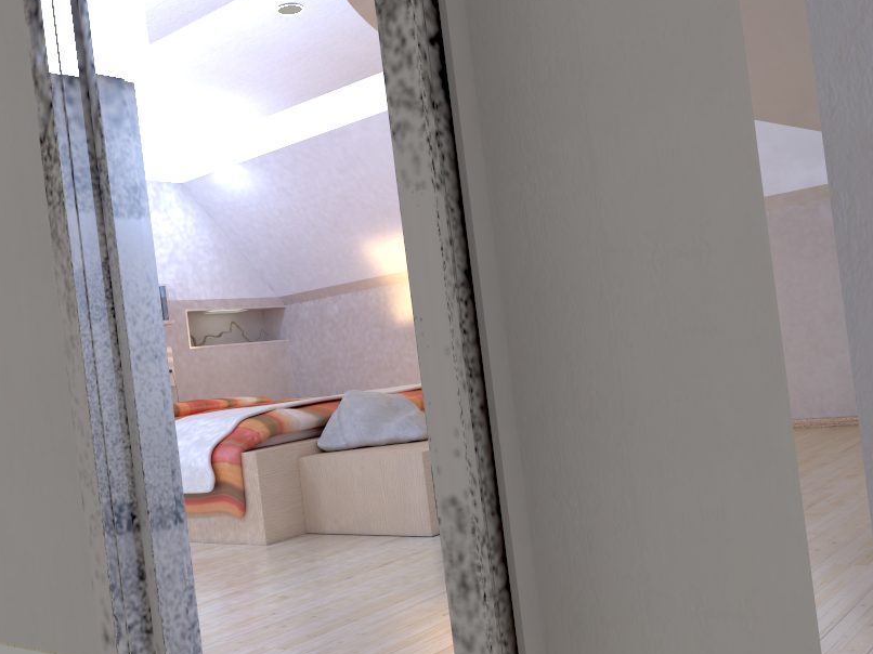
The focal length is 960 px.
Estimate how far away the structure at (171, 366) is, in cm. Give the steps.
Endpoints: (169, 347), (173, 386)
Actual size ~ 29.4 cm
Size in pixels = sqrt((173 - 169)**2 + (386 - 347)**2) = 39 px
Depth = focal length * actual size / size in pixels = 960 * 29.4 / 39 = 723.7 cm
